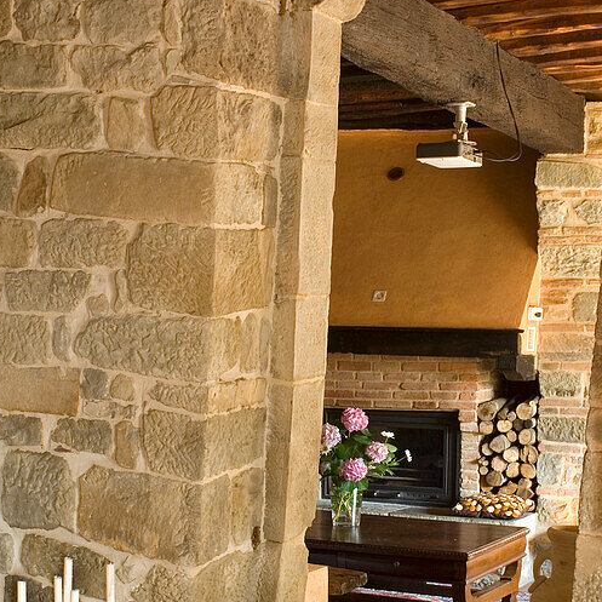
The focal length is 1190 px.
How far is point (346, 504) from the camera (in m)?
5.922
